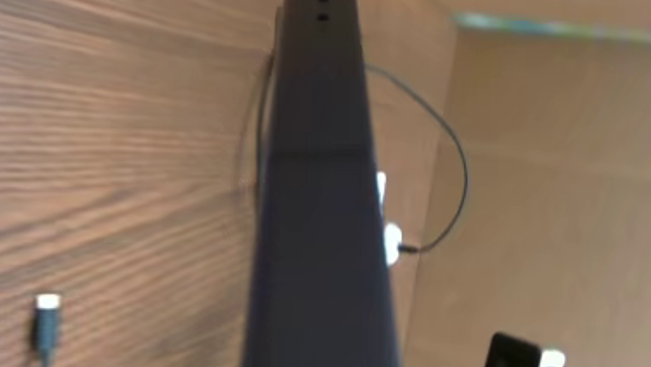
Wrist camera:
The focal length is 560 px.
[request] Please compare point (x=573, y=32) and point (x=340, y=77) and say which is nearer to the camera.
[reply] Point (x=340, y=77)
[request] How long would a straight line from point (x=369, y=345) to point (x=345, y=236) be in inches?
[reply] Approximately 0.7 in
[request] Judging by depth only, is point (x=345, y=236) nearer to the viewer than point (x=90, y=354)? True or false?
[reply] True
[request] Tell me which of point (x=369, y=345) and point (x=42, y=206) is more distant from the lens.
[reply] Point (x=42, y=206)
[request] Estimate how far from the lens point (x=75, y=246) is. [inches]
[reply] Approximately 12.0 in
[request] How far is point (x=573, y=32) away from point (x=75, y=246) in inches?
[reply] Approximately 33.8 in
